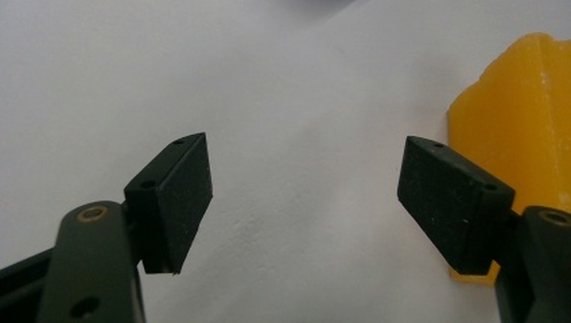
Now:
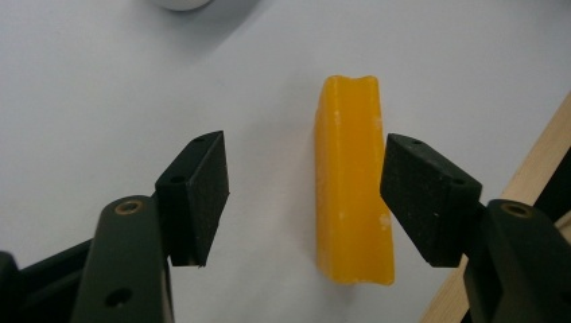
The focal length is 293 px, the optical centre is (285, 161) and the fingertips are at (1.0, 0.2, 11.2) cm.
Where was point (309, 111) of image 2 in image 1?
[442, 95]
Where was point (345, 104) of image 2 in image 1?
[552, 66]
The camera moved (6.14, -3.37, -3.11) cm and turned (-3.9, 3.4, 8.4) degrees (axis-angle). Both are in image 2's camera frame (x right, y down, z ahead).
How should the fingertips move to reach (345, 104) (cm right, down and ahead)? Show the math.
Match in image 1: (552, 66)
Lens distortion: small
Without the rotation = (552, 66) rotated by (3.9, -3.4, -8.4) degrees = (511, 12)
Shift in x = 511 − 345 = 166 px
Pixels from centre = 511 − 285 = 226 px
Depth = (focal length × move right − pixels from centre × move ahead) / shift = (293 × 6.14 − 226 × (-3.11)) / 166 = (1799.02 − (-702.86)) / 166 = 2501.88 / 166 = 15.1 cm
Right of the camera = (x − centre x) × depth / focal length = (345 − 285) × 15.1 / 293 = 3.1 cm
Down from the camera = (y − centre y) × depth / focal length = (104 − 161) × 15.1 / 293 = -2.9 cm
From the fingertips = (right, down, depth) − fingertips = (3.1, -2.9, 15.1) − (1.0, 0.2, 11.2) = (2.1, -3.1, 3.9) cm
Is that point where the fingertips would close? no
